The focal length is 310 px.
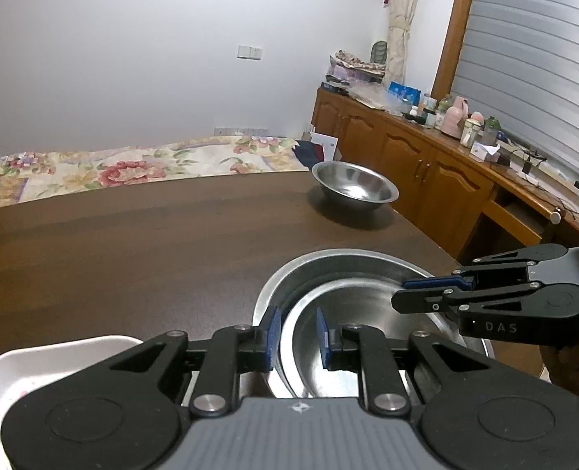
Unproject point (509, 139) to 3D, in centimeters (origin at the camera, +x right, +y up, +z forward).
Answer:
(123.2, 55.2, 135.3)

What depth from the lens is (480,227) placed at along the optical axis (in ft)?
3.961

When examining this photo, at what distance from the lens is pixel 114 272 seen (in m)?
0.261

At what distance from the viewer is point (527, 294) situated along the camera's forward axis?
0.468ft

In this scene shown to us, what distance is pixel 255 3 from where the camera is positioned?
1.591m

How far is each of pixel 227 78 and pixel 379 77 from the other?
105.8 cm

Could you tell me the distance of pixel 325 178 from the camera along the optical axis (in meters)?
0.471

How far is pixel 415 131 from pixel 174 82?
148.3 cm

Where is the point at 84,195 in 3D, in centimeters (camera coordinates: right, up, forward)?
(-28.5, 5.7, 35.7)

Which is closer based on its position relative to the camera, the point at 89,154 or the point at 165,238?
the point at 165,238

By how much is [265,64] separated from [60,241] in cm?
200.9

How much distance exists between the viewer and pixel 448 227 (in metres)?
1.321

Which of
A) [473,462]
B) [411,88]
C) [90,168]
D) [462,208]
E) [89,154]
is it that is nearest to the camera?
[473,462]

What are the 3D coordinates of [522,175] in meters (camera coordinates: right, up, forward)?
(1.146, 0.306, 1.179)

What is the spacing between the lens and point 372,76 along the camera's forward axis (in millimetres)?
1924

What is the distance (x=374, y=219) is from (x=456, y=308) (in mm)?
276

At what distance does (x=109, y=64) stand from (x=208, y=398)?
2.063 m

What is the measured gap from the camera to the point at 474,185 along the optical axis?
1177 millimetres

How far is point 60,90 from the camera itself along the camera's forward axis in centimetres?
135.0

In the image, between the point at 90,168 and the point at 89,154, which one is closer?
the point at 90,168

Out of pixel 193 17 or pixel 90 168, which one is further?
pixel 193 17

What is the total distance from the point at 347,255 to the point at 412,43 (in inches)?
86.90

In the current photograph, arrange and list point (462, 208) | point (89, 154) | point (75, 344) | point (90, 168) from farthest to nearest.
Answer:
point (462, 208) > point (89, 154) > point (90, 168) > point (75, 344)
